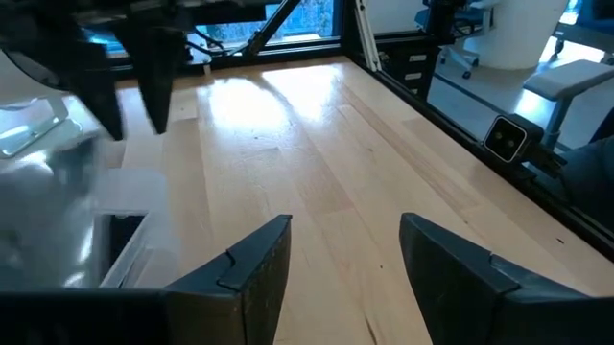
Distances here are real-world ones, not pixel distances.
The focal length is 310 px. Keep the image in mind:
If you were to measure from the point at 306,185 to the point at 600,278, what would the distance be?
273 millimetres

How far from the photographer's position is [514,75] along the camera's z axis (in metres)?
2.736

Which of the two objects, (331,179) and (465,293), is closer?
(465,293)

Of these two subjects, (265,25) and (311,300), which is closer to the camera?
(311,300)

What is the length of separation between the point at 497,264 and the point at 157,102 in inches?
8.84

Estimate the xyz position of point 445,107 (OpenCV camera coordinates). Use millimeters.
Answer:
(989, -493, 2251)

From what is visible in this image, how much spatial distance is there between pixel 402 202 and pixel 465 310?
0.267m

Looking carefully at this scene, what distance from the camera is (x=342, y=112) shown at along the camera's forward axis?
48.2 centimetres

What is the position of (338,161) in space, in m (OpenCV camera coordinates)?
(0.035, -0.017, 0.382)

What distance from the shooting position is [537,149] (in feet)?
1.106

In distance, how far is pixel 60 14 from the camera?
0.665 ft

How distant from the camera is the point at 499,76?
2735 mm

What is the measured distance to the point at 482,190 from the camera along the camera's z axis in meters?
0.343

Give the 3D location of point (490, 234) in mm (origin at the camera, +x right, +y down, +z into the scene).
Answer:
(172, 56, 293)

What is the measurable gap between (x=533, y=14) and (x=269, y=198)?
3.128 metres

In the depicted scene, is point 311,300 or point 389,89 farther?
point 389,89

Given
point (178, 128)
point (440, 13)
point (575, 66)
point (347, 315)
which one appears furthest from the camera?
point (575, 66)

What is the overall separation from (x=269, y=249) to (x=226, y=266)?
0.012m

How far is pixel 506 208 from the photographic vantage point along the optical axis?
32.2 cm

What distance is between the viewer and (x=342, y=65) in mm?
645

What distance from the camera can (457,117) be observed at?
213.3 centimetres

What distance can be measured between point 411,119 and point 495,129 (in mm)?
123

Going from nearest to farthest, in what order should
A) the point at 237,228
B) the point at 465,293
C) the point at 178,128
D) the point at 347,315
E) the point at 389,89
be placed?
the point at 465,293
the point at 347,315
the point at 237,228
the point at 178,128
the point at 389,89
